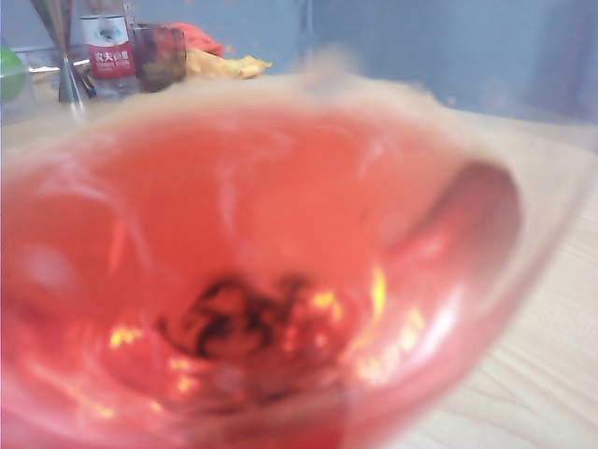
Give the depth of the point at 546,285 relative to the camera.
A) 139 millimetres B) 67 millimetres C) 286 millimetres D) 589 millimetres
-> C
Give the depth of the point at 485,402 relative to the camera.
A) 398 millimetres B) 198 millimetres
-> B
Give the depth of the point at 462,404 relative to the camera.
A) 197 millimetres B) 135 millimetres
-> A
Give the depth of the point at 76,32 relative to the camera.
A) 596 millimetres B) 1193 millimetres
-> A
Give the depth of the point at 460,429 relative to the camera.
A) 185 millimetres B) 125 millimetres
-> A
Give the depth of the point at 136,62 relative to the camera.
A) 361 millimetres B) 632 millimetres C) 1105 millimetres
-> B
